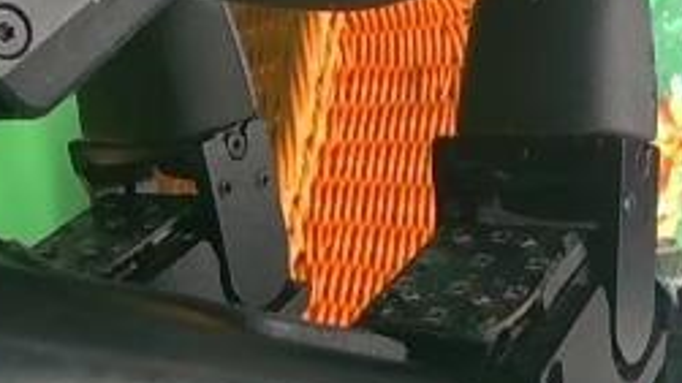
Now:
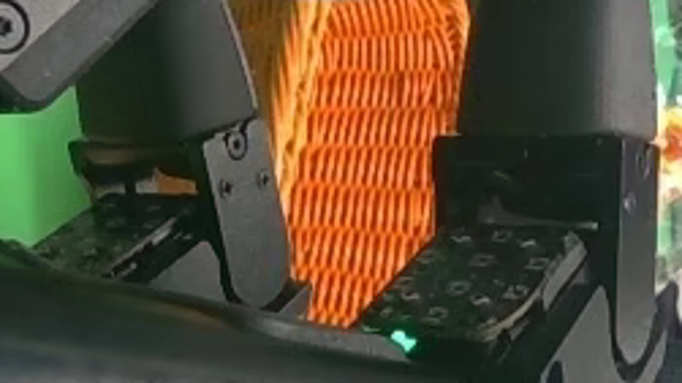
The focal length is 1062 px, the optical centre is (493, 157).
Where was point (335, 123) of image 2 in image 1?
[354, 119]
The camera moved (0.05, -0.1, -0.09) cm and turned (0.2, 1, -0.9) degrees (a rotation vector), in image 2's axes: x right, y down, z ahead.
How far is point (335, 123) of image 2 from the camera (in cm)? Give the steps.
Match in image 1: (354, 119)
Lens distortion: small
Without the rotation = (354, 119) rotated by (-0.2, -1, 0.9) degrees = (336, 120)
Parallax in y = 120 - 123 = -3 px, too small to triangulate
Depth by eye ≈ 54.6 cm
